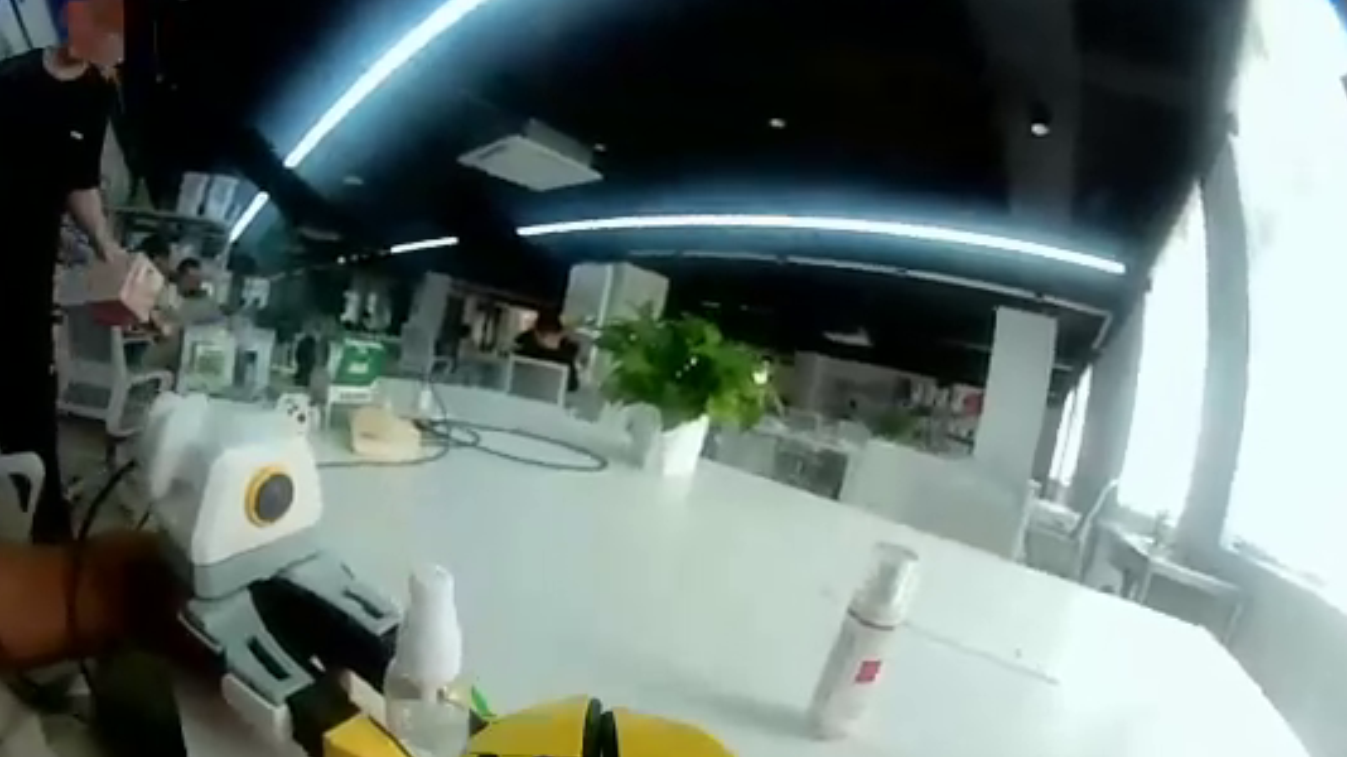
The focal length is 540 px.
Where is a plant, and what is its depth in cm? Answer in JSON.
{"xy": [674, 367], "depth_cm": 94.7}
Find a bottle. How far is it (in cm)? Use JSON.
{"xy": [853, 669], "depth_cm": 26.9}
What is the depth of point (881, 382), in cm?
488.4
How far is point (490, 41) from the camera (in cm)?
237.7
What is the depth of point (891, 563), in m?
0.27
